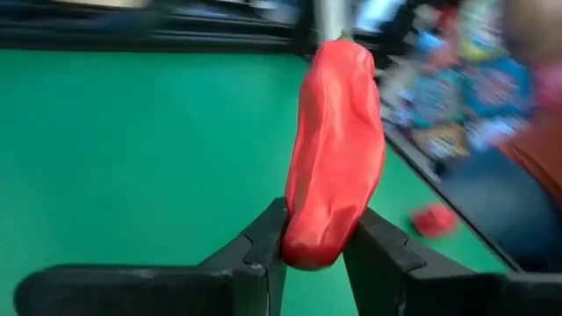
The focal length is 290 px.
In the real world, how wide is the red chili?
30 millimeters
